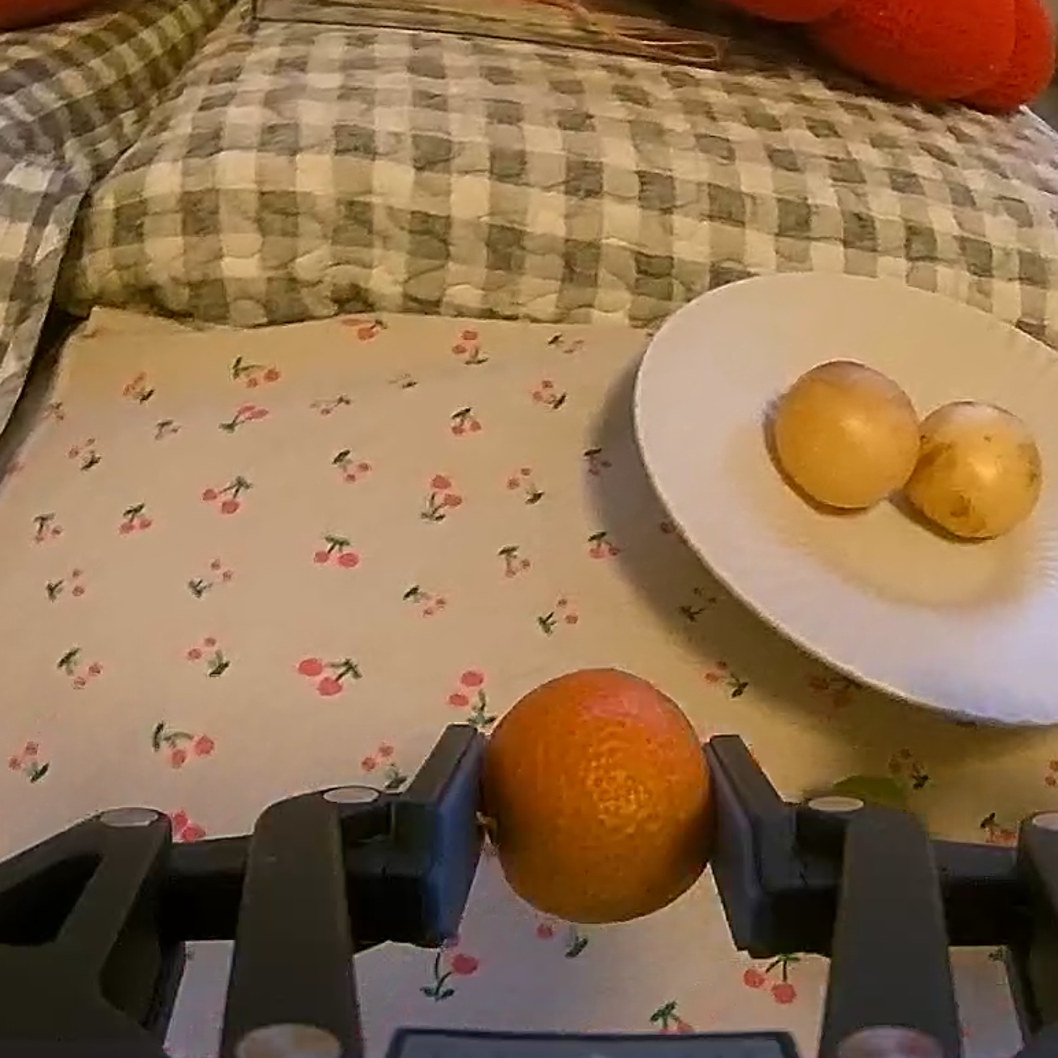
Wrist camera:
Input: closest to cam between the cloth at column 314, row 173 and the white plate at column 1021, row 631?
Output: the white plate
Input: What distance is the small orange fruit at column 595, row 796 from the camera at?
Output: approximately 0.127 m
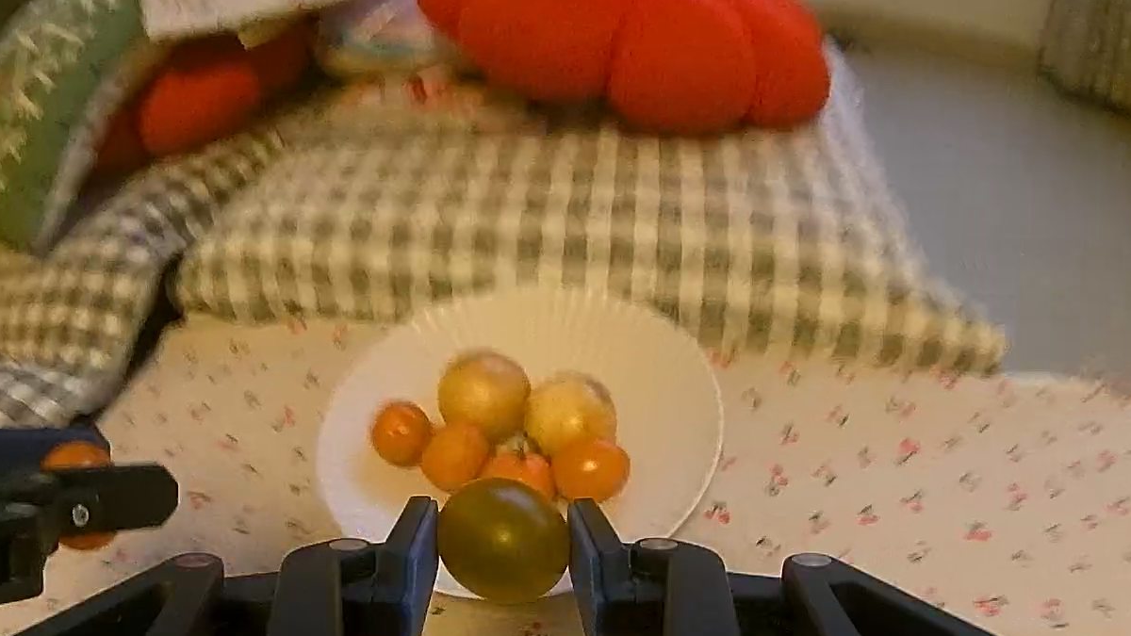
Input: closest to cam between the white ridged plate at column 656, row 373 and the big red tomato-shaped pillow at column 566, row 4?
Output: the white ridged plate
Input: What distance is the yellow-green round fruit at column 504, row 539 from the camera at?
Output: approximately 0.137 m
